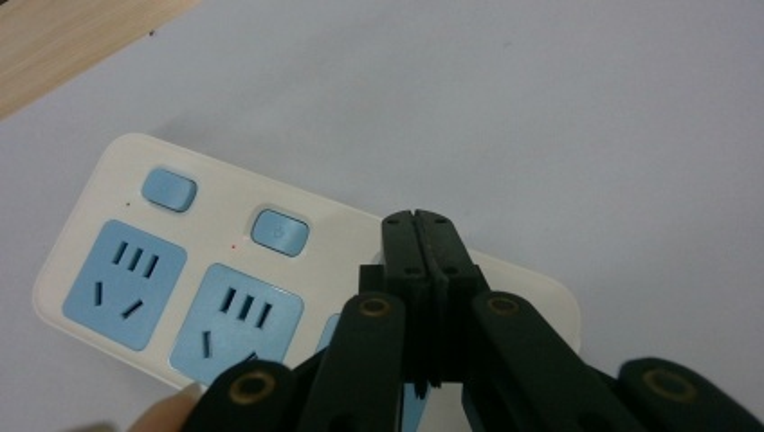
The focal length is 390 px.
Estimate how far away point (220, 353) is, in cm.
11.6
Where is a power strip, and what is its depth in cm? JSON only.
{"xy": [197, 278], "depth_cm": 12.2}
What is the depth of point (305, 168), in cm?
15.9
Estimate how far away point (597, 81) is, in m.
0.15
